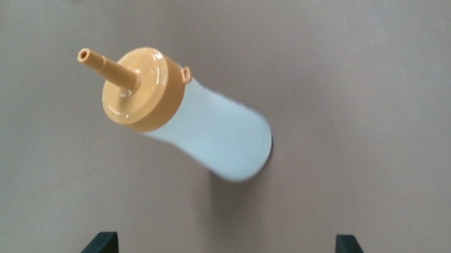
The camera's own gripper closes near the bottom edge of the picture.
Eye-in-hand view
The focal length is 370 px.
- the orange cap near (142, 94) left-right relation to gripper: Left
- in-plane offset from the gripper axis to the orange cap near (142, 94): Left: 56 mm / up: 61 mm
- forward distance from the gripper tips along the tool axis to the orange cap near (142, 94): 68 mm
